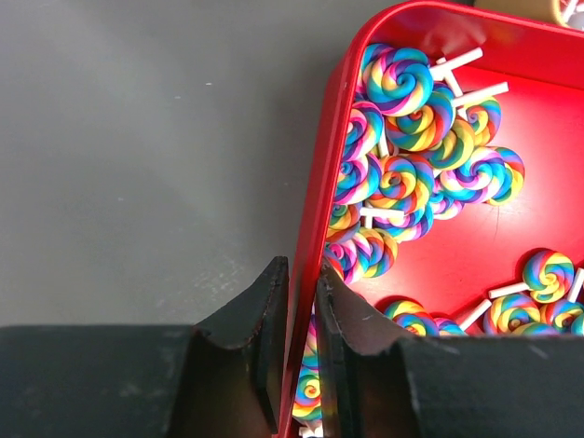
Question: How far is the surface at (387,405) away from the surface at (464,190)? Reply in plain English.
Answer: ~13.6 cm

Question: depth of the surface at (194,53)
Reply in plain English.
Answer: About 15.6 cm.

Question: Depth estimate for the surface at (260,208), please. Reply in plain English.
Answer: It's 17.0 cm away.

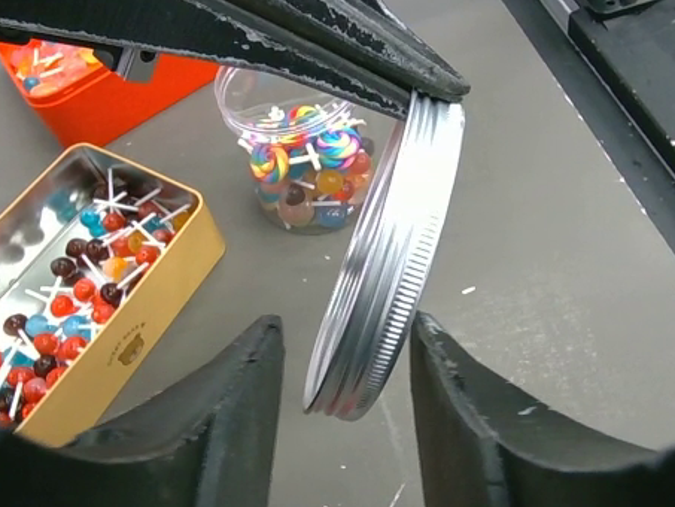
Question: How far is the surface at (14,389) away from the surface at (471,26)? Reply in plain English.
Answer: ~42.1 cm

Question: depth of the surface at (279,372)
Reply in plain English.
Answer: About 13.9 cm.

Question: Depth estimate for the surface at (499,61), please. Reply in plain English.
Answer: It's 44.3 cm away.

